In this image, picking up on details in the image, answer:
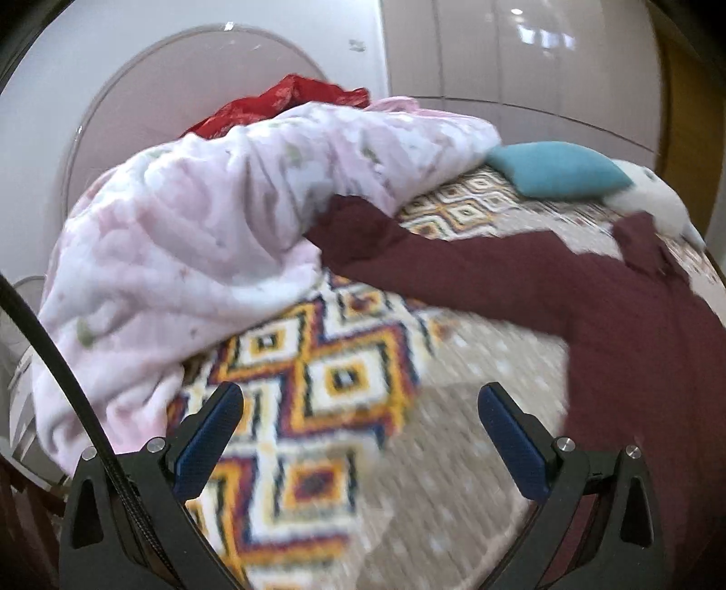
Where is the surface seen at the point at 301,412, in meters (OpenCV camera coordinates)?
(-0.061, 0.113, 0.270)

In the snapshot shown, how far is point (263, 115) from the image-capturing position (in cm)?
72.2

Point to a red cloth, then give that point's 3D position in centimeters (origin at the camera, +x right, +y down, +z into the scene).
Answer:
(282, 100), at (-28.1, -72.1, 77.3)

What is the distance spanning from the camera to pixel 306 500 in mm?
199

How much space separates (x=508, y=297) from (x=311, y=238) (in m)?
0.304

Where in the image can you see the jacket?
[635,341]

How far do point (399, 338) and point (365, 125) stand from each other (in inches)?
15.32

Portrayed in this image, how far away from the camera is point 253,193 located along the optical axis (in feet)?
1.070

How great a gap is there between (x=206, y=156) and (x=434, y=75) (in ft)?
6.632

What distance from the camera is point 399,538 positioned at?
0.530 ft

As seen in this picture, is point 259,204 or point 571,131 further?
point 571,131

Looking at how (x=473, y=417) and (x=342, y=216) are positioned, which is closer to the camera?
(x=473, y=417)

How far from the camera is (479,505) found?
0.569 feet

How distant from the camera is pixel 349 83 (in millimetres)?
1348

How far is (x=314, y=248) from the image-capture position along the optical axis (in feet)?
1.411

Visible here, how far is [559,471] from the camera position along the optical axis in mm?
51

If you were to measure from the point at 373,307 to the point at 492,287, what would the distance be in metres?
0.163

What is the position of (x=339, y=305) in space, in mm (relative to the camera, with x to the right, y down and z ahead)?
(-29, 3, 382)

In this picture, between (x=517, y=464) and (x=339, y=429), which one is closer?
(x=517, y=464)

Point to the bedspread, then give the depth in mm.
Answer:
(318, 363), 315 mm

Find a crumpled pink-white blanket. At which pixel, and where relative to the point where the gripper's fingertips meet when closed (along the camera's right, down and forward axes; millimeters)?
(191, 236), offset (-196, -112, 143)
